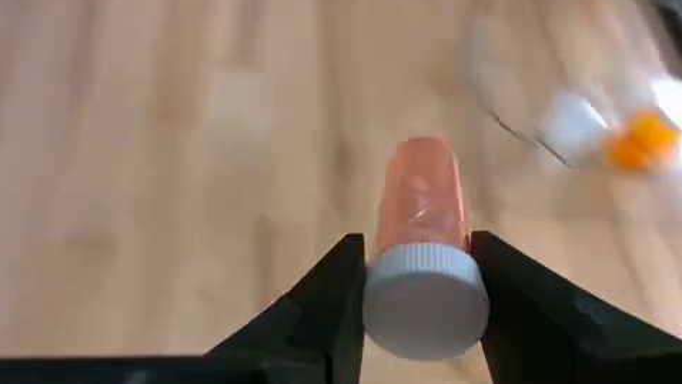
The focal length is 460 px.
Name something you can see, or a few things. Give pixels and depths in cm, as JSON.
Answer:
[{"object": "pinkish bottle", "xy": [420, 260], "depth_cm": 8.8}]

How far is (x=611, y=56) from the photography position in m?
0.42

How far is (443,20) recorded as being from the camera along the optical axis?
423mm

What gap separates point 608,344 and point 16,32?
1.490 ft

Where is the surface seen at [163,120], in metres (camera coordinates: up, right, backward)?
(0.053, -0.130, -0.354)

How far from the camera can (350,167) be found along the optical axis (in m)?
0.35

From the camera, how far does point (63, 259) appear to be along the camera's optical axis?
30.5cm

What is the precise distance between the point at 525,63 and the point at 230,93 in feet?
0.85

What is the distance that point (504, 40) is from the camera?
0.42 meters

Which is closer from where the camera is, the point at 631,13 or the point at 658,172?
the point at 658,172

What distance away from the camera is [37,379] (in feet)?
0.12

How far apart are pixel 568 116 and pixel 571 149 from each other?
0.076ft

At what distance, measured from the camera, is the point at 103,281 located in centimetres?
30.0

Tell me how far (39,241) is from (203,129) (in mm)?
125

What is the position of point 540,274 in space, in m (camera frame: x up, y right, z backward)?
(-0.015, 0.035, -0.080)

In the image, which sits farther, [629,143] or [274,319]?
[629,143]

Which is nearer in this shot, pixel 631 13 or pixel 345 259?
pixel 345 259

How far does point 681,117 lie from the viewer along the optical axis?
0.30m
